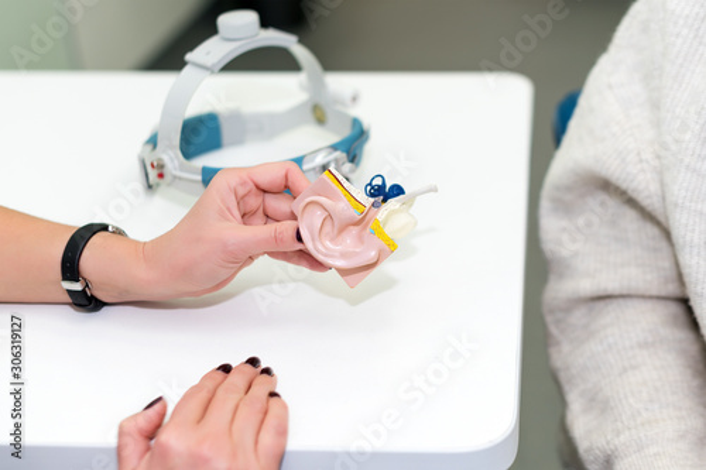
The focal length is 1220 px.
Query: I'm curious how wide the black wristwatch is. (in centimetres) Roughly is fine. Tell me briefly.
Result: Somewhere near 6 cm.
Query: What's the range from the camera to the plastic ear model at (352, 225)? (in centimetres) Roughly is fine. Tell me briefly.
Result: Roughly 88 cm.
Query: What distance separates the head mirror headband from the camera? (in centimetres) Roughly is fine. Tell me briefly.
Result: Somewhere near 111 cm.
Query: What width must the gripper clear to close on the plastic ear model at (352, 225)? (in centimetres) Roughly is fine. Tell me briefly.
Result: About 8 cm, judging by the image.
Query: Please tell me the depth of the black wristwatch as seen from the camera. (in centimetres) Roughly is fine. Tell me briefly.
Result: I'd estimate 92 cm.
